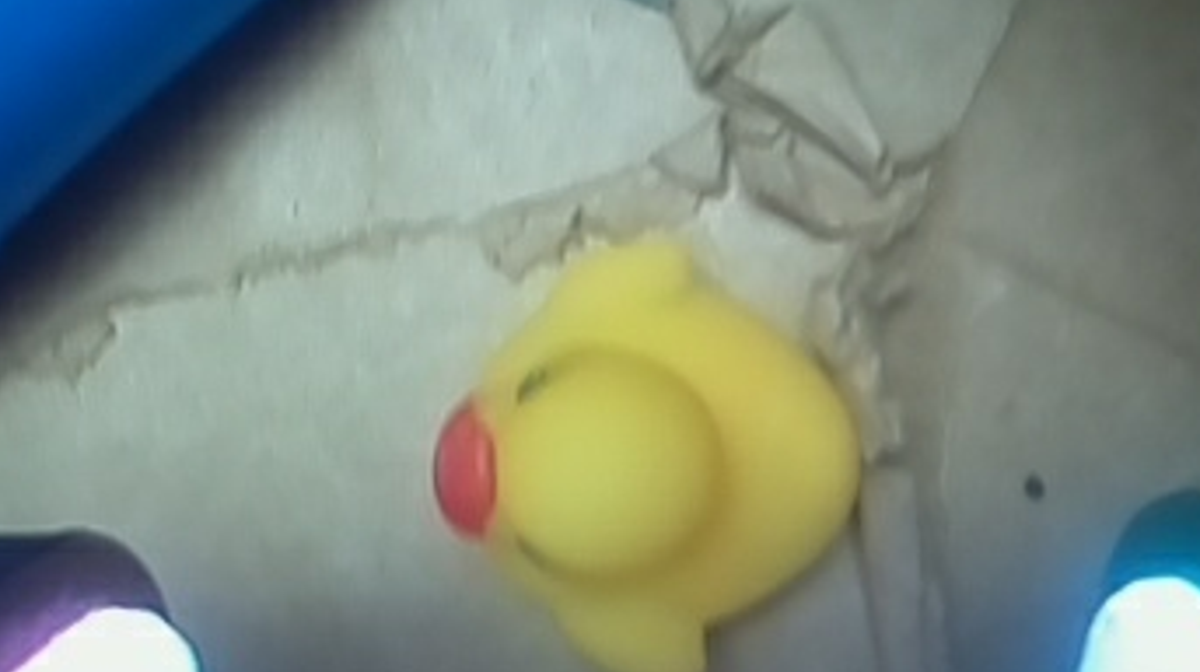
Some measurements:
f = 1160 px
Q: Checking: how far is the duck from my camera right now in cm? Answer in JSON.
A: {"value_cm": 9.1}
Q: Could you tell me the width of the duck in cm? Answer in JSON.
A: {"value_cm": 3.2}
